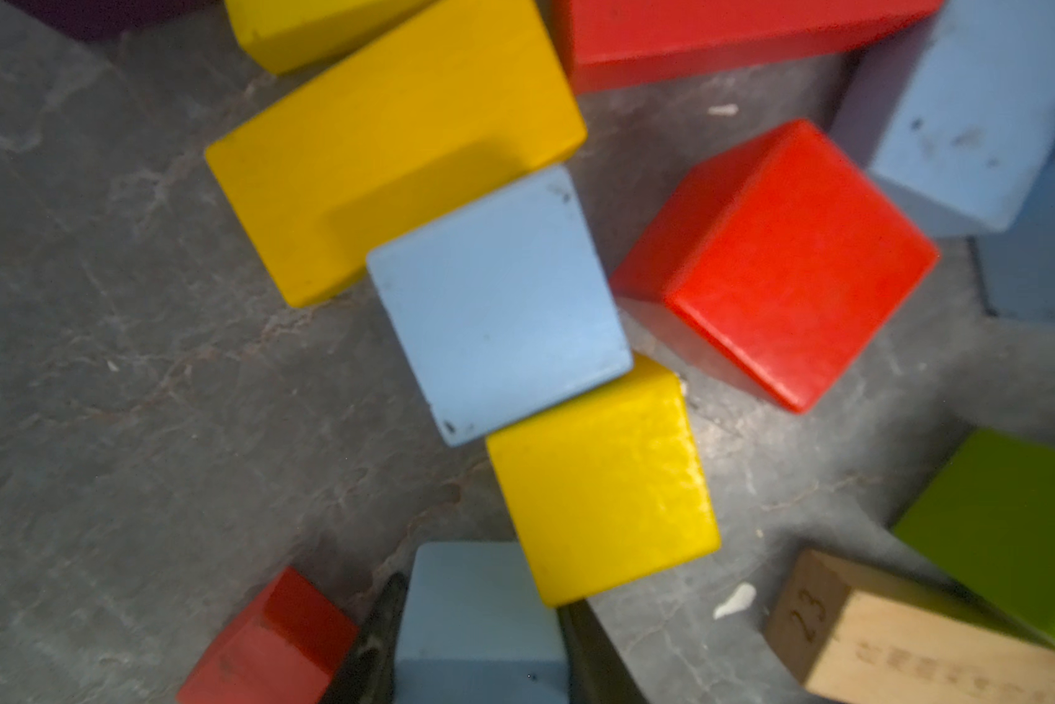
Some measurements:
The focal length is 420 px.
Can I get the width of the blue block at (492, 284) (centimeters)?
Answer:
That'd be about 3.0 centimetres.
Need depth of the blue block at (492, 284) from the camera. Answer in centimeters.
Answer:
Looks like 5.9 centimetres.
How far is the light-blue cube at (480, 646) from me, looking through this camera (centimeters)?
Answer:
About 7.2 centimetres.
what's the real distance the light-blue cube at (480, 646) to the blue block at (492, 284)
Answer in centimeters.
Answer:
roughly 5.8 centimetres
